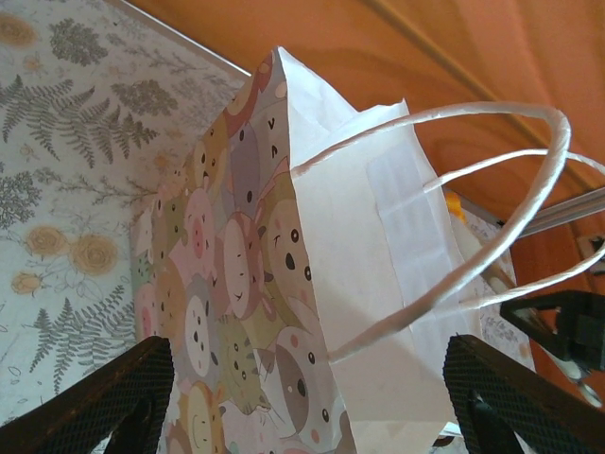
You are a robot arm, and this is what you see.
### which is nearer, point (507, 402) or point (266, 122)
I'd say point (507, 402).

### At what distance from the camera does point (33, 75) appear?
Estimated at 37 cm.

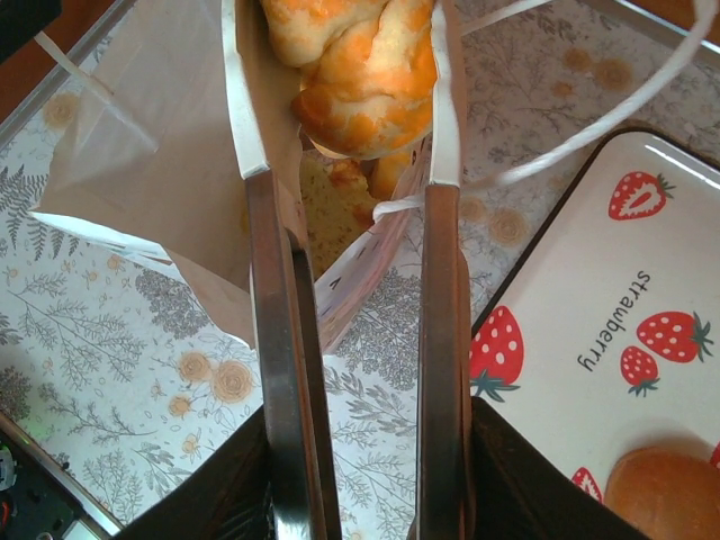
### which is nearer, point (375, 437) or point (245, 101)
I'd say point (245, 101).

### At what distance from the camera does point (350, 340) appear?
Estimated at 42 cm.

